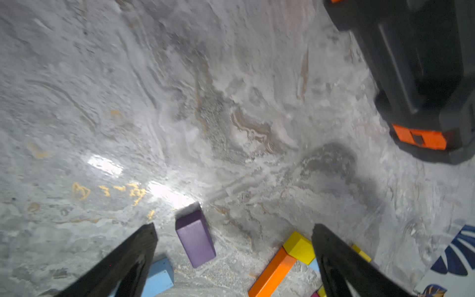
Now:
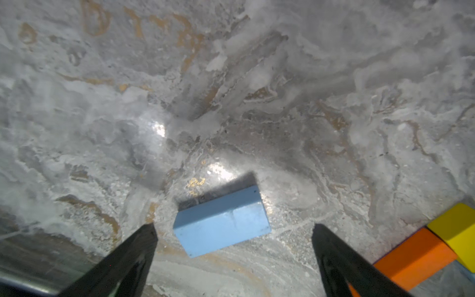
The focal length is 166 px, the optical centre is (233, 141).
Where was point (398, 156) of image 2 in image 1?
[256, 218]
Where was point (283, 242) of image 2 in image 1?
[205, 276]
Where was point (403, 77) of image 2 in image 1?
[248, 187]
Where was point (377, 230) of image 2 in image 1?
[258, 254]
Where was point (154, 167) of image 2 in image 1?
hidden
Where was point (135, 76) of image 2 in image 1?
[104, 213]
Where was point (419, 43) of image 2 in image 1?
[251, 174]
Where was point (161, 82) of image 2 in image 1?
[121, 213]
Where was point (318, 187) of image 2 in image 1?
[219, 242]
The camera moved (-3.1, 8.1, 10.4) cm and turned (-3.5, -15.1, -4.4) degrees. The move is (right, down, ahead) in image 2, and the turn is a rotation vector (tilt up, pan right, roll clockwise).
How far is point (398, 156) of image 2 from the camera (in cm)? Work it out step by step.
Same point in image 1: (256, 218)
Lens distortion: small
Corrected for the turn = (256, 218) rotated by (3.5, 15.1, 4.4) degrees = (296, 214)
Parallax in x = 296 - 398 = -102 px
Pixels from centre = 296 - 233 = 63 px
Depth = (focal length * move right - pixels from centre * move ahead) / parallax = (166 * (-3.1) - 63 * 10.4) / (-102) = (-514.6 - 655.2) / (-102) = -1169.8 / (-102) = 11.5 cm
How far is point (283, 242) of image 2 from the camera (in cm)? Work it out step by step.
Same point in image 1: (205, 276)
Lens distortion: small, but non-square pixels can throw off triangulation
Depth by eye ≈ 13.8 cm
